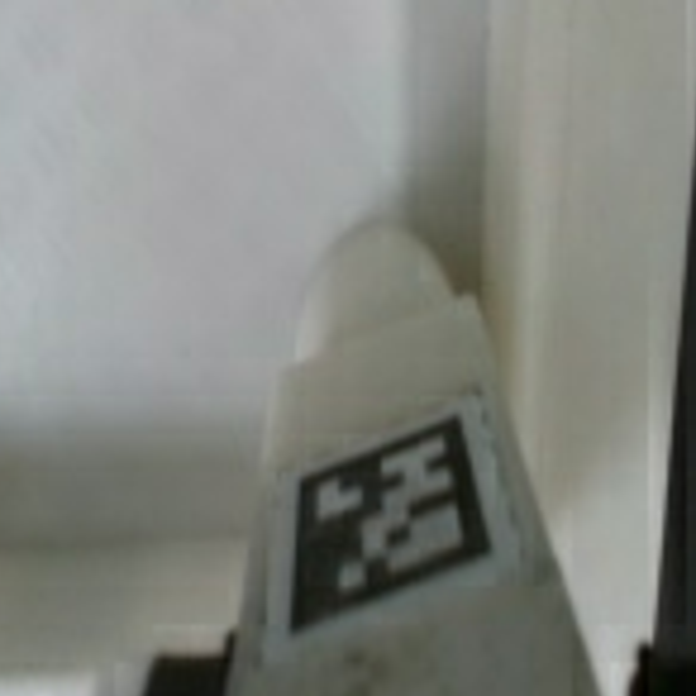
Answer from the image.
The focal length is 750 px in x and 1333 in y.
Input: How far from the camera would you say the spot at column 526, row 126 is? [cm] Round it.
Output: 11 cm
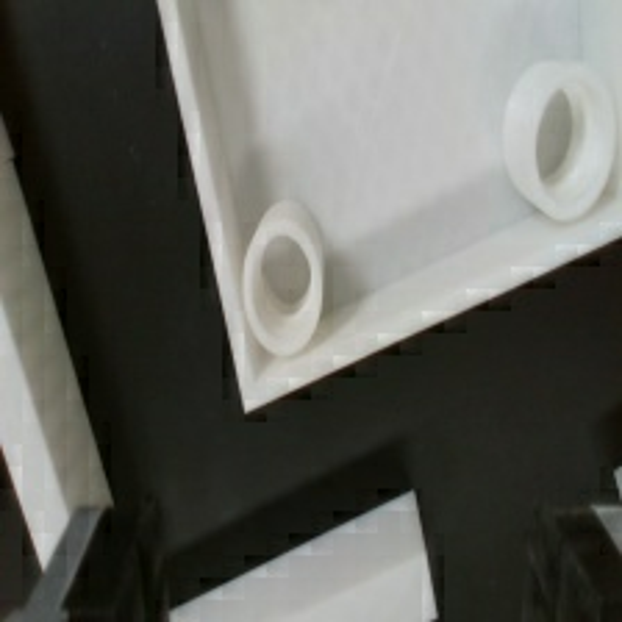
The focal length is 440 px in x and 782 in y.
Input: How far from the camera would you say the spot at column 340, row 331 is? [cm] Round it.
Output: 19 cm
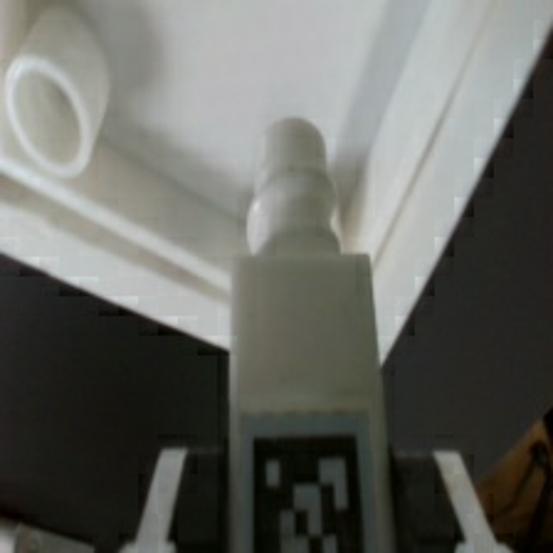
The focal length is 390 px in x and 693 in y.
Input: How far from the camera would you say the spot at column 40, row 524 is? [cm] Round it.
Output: 38 cm
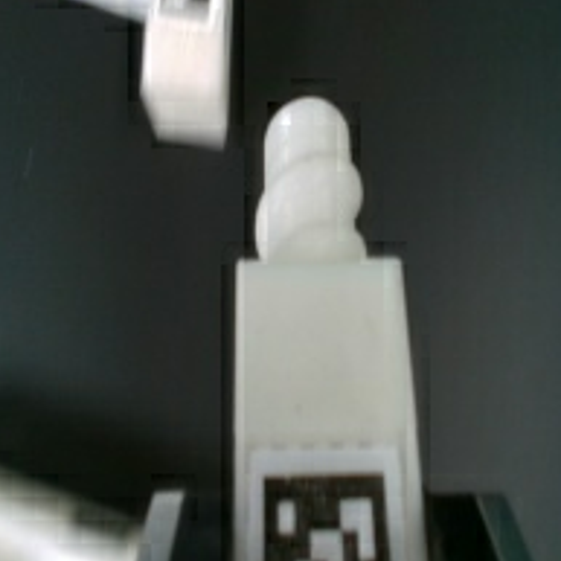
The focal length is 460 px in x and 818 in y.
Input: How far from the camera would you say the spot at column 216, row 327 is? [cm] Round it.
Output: 20 cm
